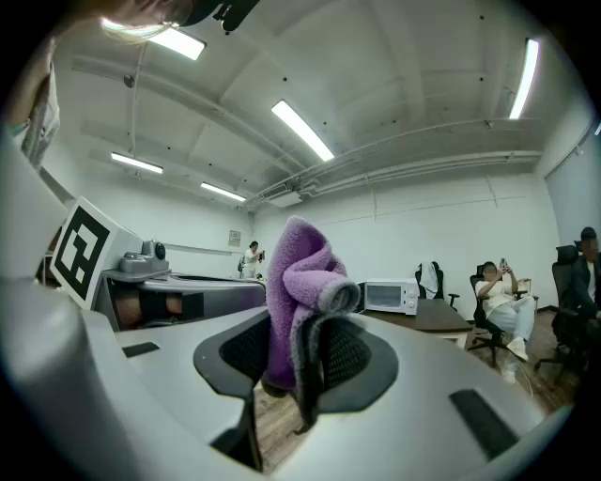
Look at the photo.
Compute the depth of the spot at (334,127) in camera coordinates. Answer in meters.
Approximately 2.31 meters.
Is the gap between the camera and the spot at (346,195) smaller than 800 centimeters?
Yes
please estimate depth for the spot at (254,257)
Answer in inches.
It's 134 inches away.
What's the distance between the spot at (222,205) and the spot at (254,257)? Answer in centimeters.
That's roughly 244 centimeters.
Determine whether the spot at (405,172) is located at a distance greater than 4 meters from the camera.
No
